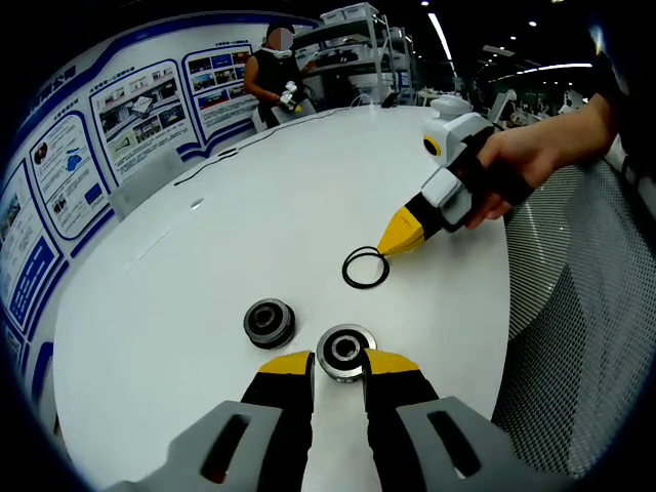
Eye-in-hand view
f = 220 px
Which of point x=218, y=354 or point x=240, y=285 is the shorter distance from the camera? Answer: Point x=218, y=354 is closer to the camera.
camera to point x=257, y=157 distance pls
Roughly is fine. Answer: It's roughly 63cm from the lens.
dist point x=426, y=314 to point x=510, y=243? Roughly is fine. Answer: That's roughly 17cm.
Which sits closer to the camera, point x=412, y=166 or point x=373, y=340, in this frame? Answer: Point x=373, y=340 is nearer.
Which of the two, point x=426, y=314 or point x=510, y=243, is further from the camera? Answer: Point x=510, y=243 is the more distant one.
Quick check: how far is point x=240, y=285 from point x=218, y=354? Roughly is fine. Answer: Close to 8cm.
